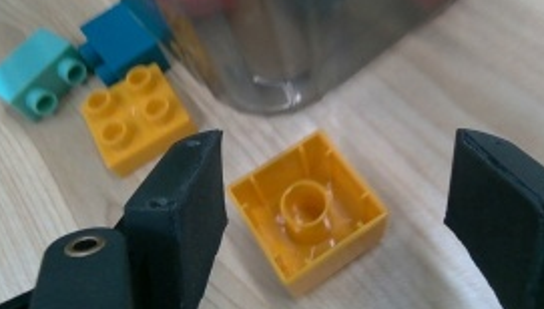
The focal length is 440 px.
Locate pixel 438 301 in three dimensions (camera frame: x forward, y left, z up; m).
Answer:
(0.118, -0.046, -0.040)

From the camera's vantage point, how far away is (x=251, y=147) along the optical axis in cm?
15.2

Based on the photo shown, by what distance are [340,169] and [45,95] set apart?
0.118 metres

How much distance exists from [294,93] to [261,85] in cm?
1.4

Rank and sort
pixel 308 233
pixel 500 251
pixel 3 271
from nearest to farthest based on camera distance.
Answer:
1. pixel 500 251
2. pixel 308 233
3. pixel 3 271

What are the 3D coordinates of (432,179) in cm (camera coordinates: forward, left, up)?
(13.4, -5.1, -0.8)

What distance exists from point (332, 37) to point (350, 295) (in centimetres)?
7.5

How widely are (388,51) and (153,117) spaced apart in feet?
0.290

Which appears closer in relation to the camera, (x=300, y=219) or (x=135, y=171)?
(x=300, y=219)

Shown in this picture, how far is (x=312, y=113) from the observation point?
15.4cm

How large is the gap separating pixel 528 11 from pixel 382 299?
0.123 meters

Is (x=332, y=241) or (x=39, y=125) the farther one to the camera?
(x=39, y=125)

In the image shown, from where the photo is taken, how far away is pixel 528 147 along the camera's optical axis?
0.437ft

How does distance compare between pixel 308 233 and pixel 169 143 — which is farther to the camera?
pixel 169 143

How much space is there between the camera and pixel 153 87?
0.523 ft

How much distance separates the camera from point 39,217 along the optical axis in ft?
0.508

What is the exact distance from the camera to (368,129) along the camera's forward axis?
147 mm

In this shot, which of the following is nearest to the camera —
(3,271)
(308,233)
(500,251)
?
(500,251)

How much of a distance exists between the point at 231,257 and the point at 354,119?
6.1 centimetres

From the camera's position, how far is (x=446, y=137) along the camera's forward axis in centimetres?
14.0

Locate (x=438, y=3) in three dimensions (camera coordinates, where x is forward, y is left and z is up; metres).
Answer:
(0.155, -0.062, 0.056)

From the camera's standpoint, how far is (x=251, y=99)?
14.5 centimetres

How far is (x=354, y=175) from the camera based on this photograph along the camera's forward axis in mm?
121
